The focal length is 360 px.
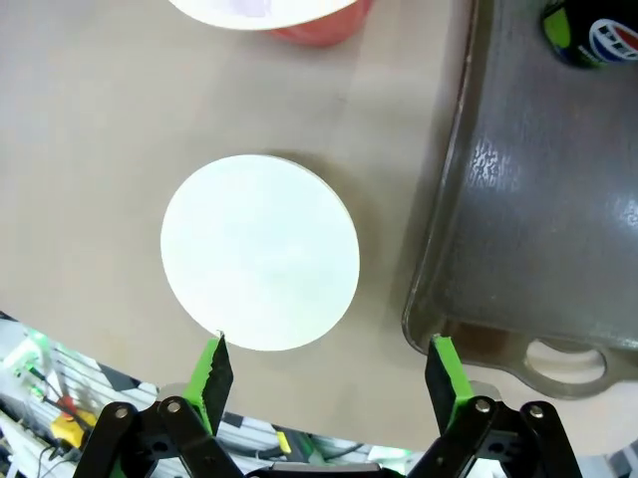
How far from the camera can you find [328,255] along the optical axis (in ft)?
0.587

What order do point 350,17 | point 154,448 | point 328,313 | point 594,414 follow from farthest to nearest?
1. point 594,414
2. point 328,313
3. point 350,17
4. point 154,448

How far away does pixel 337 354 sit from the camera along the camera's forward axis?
0.256m

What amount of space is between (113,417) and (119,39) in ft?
0.825

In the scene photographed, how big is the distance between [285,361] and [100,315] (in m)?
0.178

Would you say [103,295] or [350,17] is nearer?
[350,17]

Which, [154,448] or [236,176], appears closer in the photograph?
[154,448]

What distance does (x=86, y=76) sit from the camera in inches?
8.57

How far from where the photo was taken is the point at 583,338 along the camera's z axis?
22.0cm

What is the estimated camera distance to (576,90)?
17.0cm

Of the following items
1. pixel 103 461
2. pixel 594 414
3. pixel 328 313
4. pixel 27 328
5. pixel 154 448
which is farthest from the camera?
pixel 27 328

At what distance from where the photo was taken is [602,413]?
24.1 centimetres

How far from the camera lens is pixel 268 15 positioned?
9.4 centimetres

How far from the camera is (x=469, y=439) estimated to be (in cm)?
7.9

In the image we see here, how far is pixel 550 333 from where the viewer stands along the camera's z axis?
223mm

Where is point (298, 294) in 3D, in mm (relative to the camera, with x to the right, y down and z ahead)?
(-11, 25, 189)

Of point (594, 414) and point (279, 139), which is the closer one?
point (279, 139)

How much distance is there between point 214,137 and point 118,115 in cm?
8.4

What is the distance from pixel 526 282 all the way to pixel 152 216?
0.267 metres

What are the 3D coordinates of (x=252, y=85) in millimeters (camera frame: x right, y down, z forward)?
(-42, -100, 206)

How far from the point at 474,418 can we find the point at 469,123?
164mm

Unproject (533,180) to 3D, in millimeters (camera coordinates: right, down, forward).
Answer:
(132, -41, 194)

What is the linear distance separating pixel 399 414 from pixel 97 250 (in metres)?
0.283
